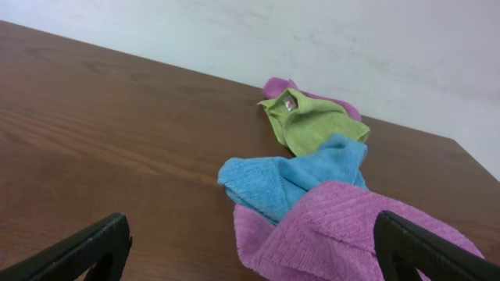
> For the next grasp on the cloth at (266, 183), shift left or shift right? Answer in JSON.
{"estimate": "right"}
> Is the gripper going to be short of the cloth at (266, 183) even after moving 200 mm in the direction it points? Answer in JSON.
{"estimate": false}
